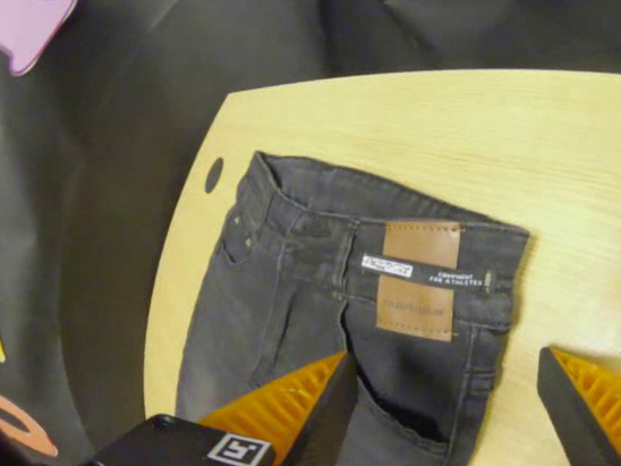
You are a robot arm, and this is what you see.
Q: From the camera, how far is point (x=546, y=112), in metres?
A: around 0.150 metres
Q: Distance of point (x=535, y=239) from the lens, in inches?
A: around 5.7 inches
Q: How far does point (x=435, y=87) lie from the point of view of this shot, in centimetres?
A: around 21.6 centimetres
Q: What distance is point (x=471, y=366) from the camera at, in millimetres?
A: around 153 millimetres
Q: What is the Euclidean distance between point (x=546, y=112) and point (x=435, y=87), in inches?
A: around 3.4 inches
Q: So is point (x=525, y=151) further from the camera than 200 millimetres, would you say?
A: no
